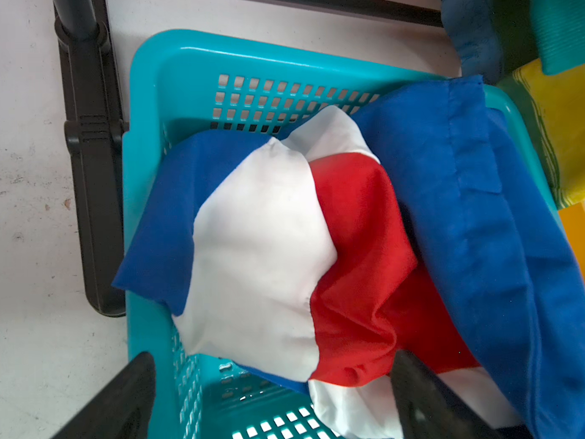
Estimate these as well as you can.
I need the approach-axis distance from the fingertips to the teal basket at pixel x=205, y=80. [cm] 13.6 cm forward.
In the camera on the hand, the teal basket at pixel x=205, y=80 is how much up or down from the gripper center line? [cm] It's 7.4 cm up.
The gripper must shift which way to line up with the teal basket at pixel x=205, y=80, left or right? Left, as far as I can tell.
